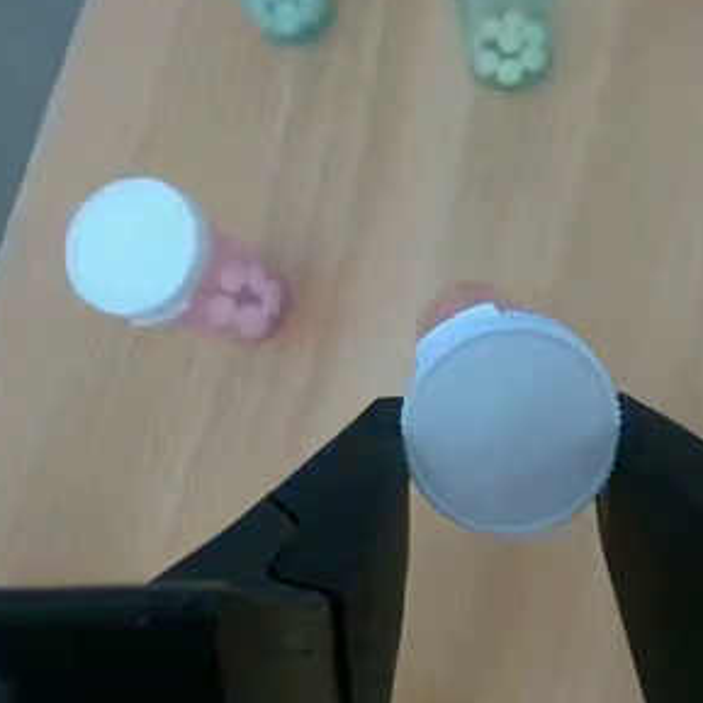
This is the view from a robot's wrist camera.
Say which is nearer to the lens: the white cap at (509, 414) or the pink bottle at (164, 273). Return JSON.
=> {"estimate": "white cap"}
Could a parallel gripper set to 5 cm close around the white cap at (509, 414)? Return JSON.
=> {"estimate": true}
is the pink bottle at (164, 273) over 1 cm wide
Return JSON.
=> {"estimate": true}
